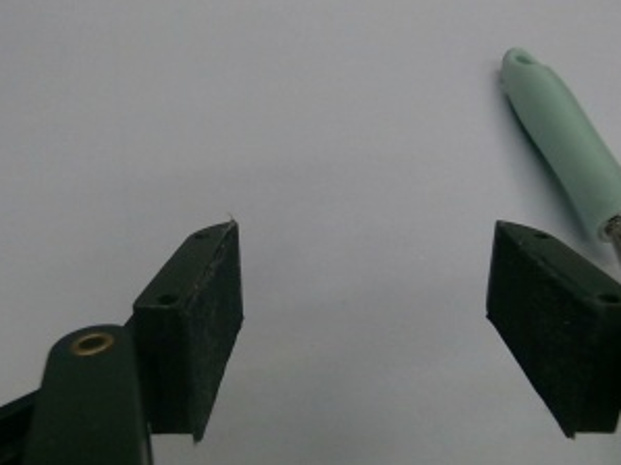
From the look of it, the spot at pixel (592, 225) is 16.6 cm from the camera.
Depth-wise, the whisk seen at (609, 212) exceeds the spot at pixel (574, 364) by 8.8 cm.
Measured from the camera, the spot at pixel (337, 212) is 18.2 cm away.
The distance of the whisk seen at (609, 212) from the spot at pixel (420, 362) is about 8.9 cm.
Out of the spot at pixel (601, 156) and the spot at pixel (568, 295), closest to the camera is the spot at pixel (568, 295).
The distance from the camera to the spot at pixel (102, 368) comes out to 6.1 cm.
